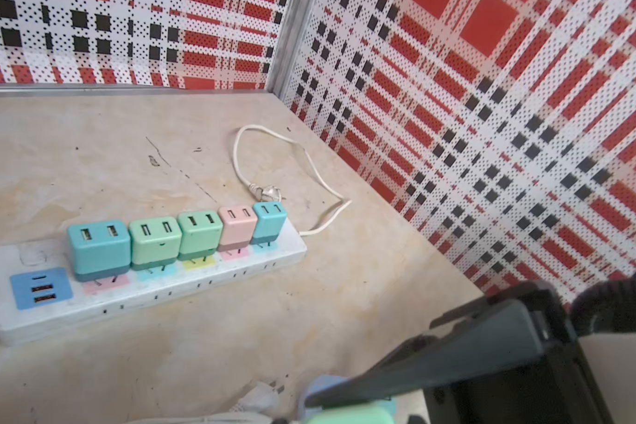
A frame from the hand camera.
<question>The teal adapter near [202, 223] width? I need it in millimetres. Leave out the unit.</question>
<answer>37</answer>
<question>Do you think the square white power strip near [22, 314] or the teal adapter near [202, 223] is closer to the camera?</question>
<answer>square white power strip</answer>
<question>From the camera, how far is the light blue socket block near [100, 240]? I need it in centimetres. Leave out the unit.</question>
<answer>25.9</answer>
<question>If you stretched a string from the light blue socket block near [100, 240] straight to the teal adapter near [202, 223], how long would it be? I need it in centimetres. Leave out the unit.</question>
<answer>8.5</answer>
